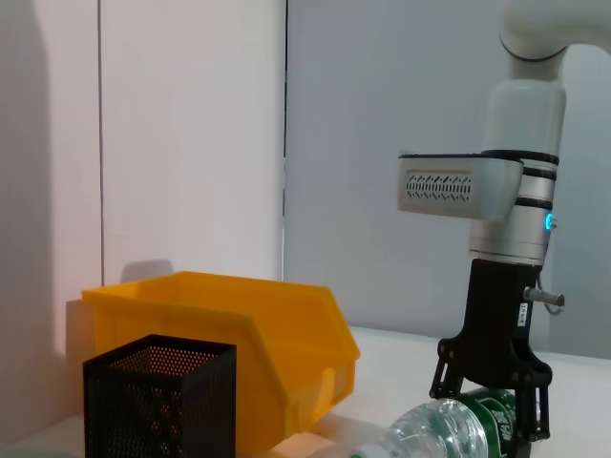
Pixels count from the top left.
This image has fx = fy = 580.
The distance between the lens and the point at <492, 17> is 801 millimetres.
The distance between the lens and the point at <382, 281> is 878 millimetres.
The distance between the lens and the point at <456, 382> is 455 millimetres.
